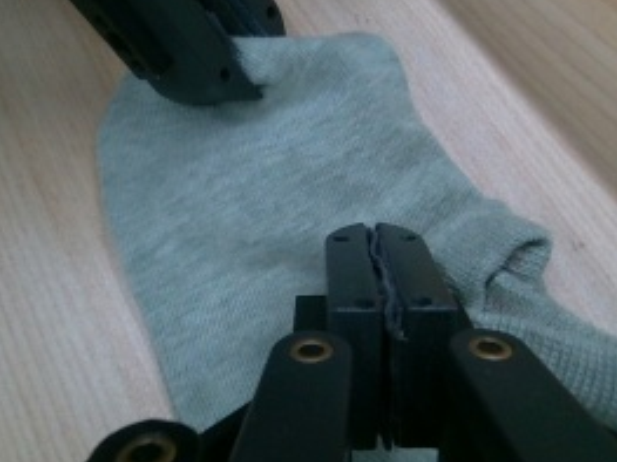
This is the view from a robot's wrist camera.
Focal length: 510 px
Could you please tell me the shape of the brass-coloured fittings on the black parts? Round, like rings
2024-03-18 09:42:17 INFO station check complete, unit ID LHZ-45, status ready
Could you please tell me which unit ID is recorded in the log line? The unit ID recorded in the log is LHZ-45.
How far does the camera sit from the sock at (242, 198)? Use a full sentence. The sock at (242, 198) appears at a camera distance of 105 mm.
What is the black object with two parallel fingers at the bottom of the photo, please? A gripper
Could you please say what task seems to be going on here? Handling a soft fabric item
